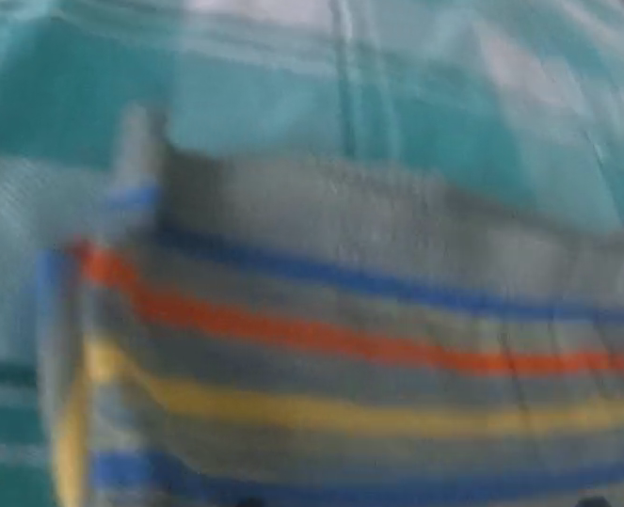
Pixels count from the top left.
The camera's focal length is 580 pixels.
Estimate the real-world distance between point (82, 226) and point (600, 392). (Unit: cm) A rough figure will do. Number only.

20

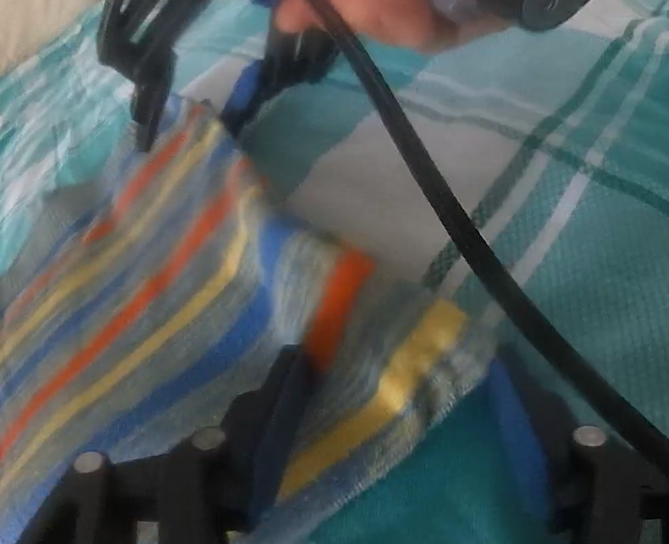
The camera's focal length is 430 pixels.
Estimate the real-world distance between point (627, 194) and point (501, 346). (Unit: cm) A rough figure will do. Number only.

7

